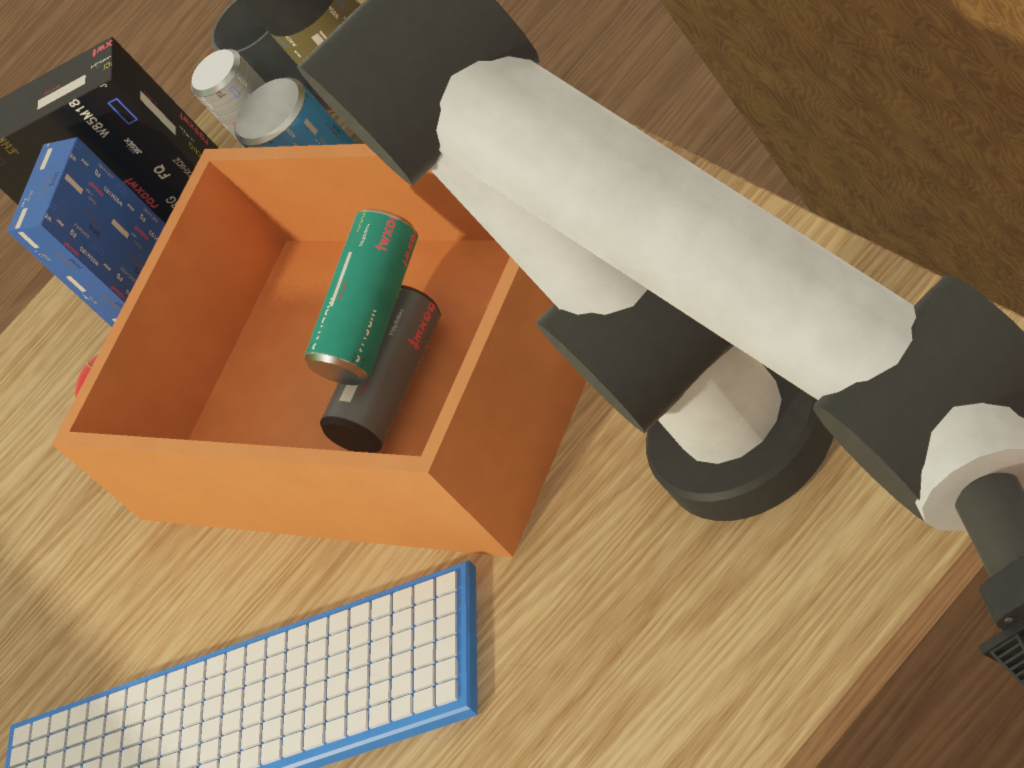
[request] For the log: distance between the point at [371, 294] and the box located at [85, 226]?
A: 20 cm
B: 33 cm
[reply] B: 33 cm
[request] how far is it the can located at [388, 379] to the keyboard located at [284, 691]
A: 61 cm
B: 26 cm
C: 40 cm
D: 18 cm
[reply] B: 26 cm
[request] please estimate depth for the box located at [85, 226]
A: 212 cm
B: 427 cm
C: 52 cm
D: 105 cm
[reply] A: 212 cm
[request] What's the z-distance of the point at [359, 93] from the camera?
A: 225 cm
B: 152 cm
[reply] B: 152 cm
[request] The point at [359, 93] from the point at [244, 9], distance?
A: 78 cm
B: 286 cm
C: 149 cm
[reply] A: 78 cm
[request] which of the point at [1016, 671] and the can located at [388, 379] does the camera see from farther away
A: the point at [1016, 671]
B: the can located at [388, 379]
[reply] B: the can located at [388, 379]
[request] distance the point at [1016, 671] and the point at [29, 684]
A: 92 cm
B: 43 cm
C: 20 cm
[reply] A: 92 cm
